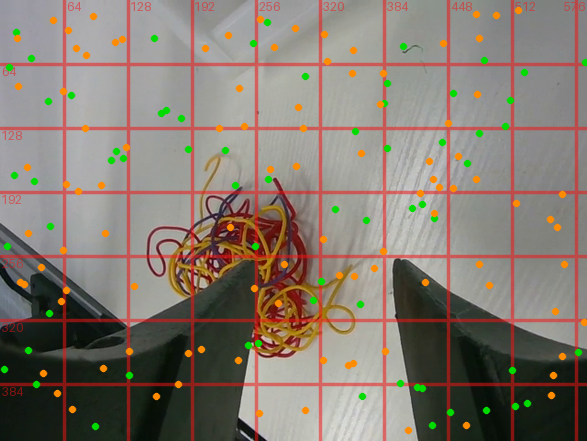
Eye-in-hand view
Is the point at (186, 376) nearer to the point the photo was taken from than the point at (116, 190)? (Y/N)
Y

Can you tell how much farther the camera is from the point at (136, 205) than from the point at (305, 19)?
14.3cm.

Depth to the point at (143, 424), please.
6.4cm or so.

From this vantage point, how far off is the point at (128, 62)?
About 35.0cm.

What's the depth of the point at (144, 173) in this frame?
Looks like 36.3cm.

